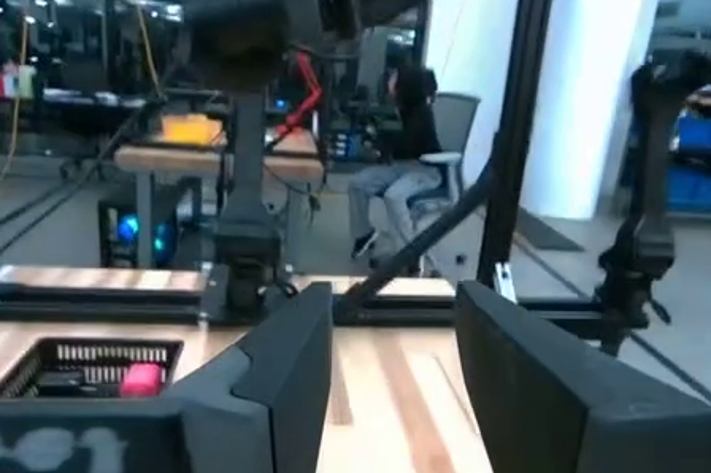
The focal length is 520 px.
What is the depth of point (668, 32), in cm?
479.8
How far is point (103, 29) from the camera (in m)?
4.248
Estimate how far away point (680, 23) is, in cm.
478.2
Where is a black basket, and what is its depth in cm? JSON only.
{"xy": [97, 356], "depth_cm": 54.7}
